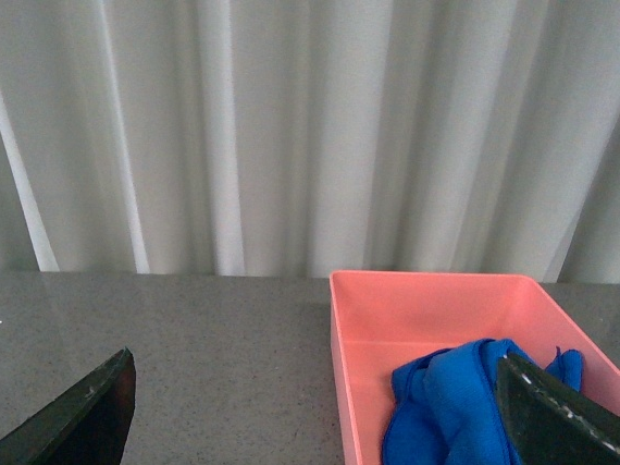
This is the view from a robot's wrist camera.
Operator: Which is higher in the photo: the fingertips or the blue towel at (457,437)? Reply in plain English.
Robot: The fingertips are higher in the photo.
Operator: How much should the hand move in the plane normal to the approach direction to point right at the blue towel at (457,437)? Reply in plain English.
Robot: To center the blue towel at (457,437) on the tool axis, the gripper moves 6.2 inches to the right and 10.0 inches down.
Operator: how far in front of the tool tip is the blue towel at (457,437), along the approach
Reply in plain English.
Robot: Only counting the approach direction, the blue towel at (457,437) is forward of the fingertip plane by 7.1 inches.
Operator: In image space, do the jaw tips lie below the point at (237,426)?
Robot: No.
